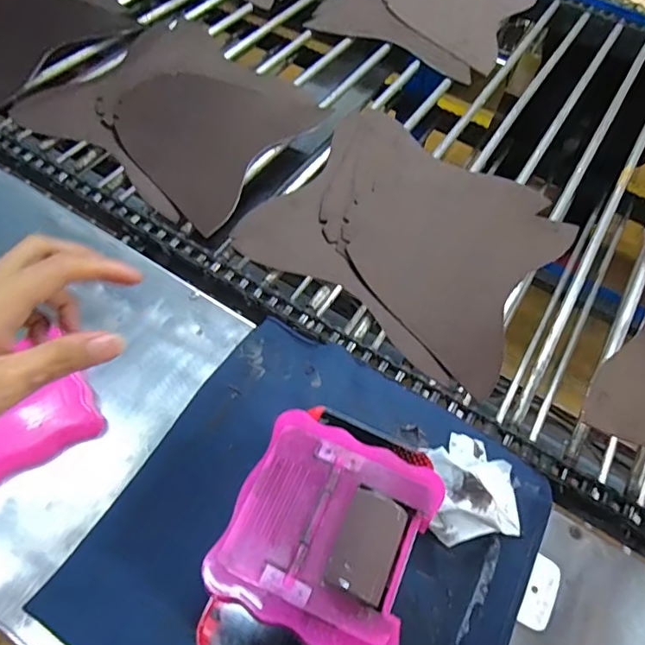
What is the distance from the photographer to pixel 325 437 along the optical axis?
0.30 meters

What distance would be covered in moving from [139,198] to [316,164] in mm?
220

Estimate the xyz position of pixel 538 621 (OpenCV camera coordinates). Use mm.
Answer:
(160, 222, 369)

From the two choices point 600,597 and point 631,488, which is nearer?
point 600,597

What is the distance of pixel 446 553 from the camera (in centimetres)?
38.6

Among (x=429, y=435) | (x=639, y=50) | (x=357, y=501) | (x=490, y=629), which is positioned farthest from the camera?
(x=639, y=50)

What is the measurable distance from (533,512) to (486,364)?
5.59 inches

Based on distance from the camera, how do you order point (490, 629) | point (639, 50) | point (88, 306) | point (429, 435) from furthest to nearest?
1. point (639, 50)
2. point (88, 306)
3. point (429, 435)
4. point (490, 629)

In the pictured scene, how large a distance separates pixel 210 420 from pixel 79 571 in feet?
0.46

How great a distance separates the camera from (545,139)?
68.5 cm

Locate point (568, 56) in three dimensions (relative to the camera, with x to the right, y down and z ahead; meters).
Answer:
(0.398, -0.430, 0.805)

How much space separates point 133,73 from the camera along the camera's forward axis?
0.69m

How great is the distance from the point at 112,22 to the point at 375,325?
0.65 m

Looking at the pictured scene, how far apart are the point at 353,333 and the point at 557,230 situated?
0.930 feet

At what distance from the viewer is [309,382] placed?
43.9cm

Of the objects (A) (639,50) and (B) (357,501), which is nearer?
(B) (357,501)

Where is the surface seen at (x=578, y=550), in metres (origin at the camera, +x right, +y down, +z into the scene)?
(0.204, 0.182, 0.397)

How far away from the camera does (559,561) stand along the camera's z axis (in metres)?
0.39

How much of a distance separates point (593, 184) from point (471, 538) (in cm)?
49.5

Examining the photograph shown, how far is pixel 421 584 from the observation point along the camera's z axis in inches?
14.66

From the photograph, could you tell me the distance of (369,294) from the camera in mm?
519

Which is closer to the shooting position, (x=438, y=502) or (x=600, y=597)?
(x=438, y=502)

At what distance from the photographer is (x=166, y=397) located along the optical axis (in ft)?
1.45
